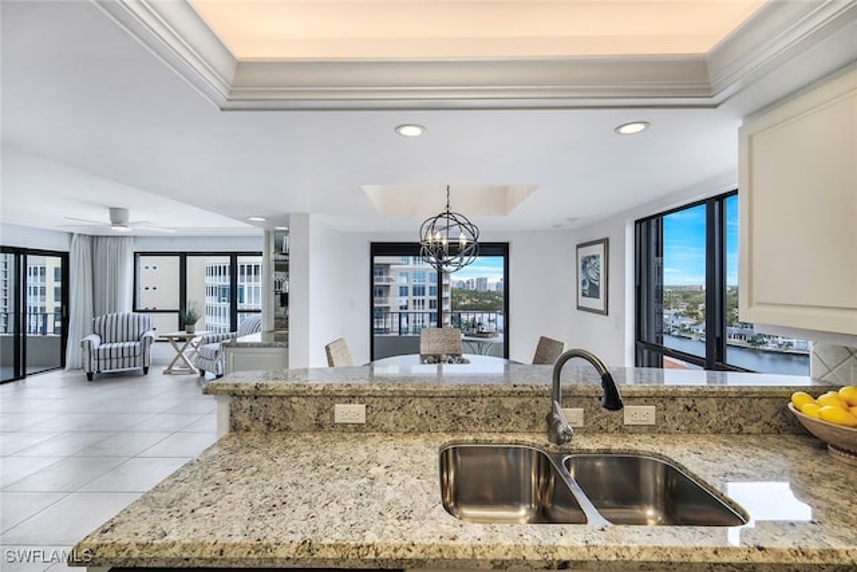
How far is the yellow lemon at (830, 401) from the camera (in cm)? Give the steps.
Edges: (816, 399), (848, 403)
True size ≈ 10.4 cm
Size in pixels = √((848 − 816)² + (403 − 399)²) = 32 px
Focal length ≈ 400 px
Distance from the camera = focal length × true size ÷ size in pixels = 400 × 10.4 ÷ 32 = 130.0 cm
